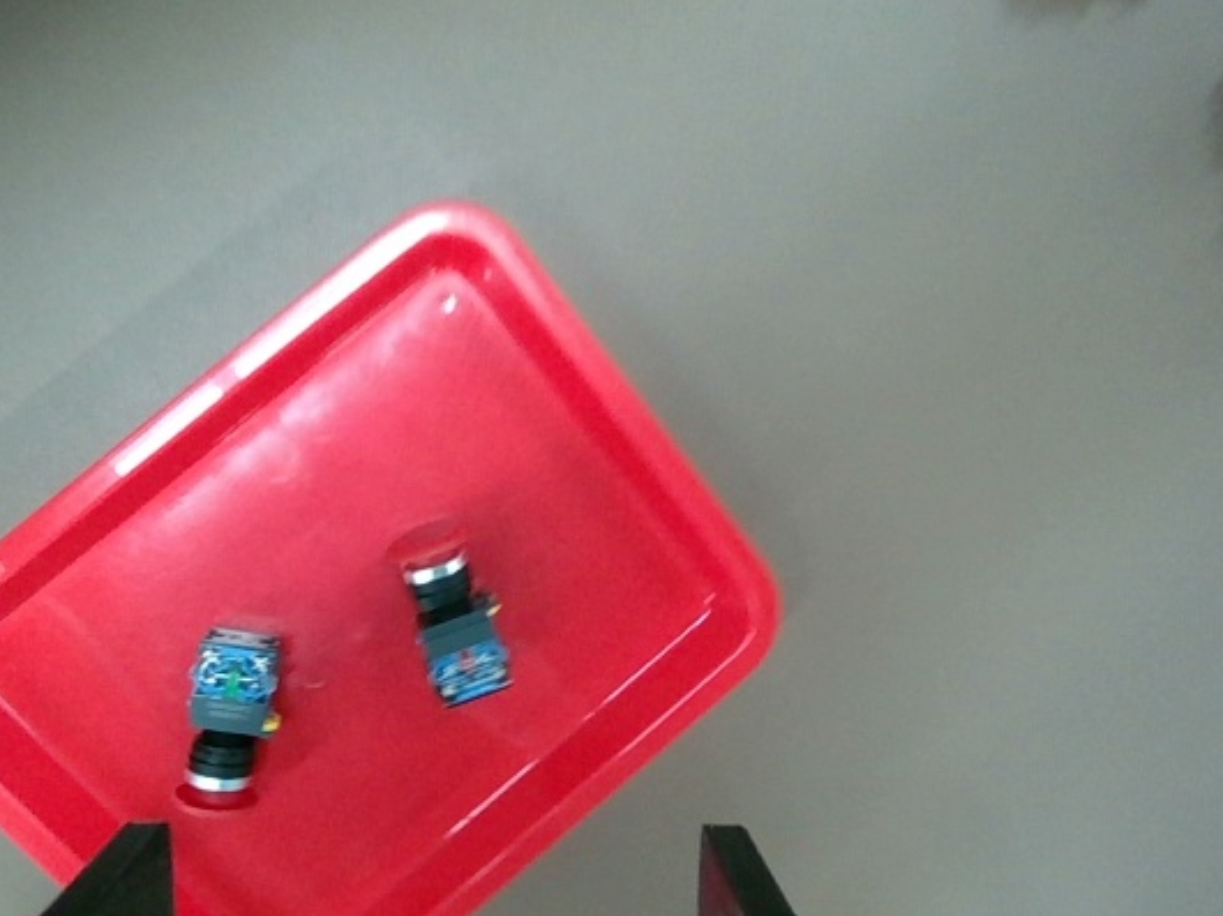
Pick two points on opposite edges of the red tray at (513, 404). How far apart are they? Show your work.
Physical size ≈ 33.4 cm
Edges: (53, 878), (642, 399)
Size in pixels = √((642 − 53)² + (878 − 399)²) = 759 px
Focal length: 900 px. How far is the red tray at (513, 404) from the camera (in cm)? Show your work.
Distance from the camera = focal length × physical size ÷ size in pixels = 900 × 33.4 ÷ 759 = 39.6 cm
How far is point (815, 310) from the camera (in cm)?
44.4
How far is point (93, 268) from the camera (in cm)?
38.8
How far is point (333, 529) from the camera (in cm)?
41.6
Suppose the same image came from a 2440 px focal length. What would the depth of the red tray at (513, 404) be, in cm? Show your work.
Distance from the camera = focal length × physical size ÷ size in pixels = 2440 × 33.4 ÷ 759 = 107.4 cm
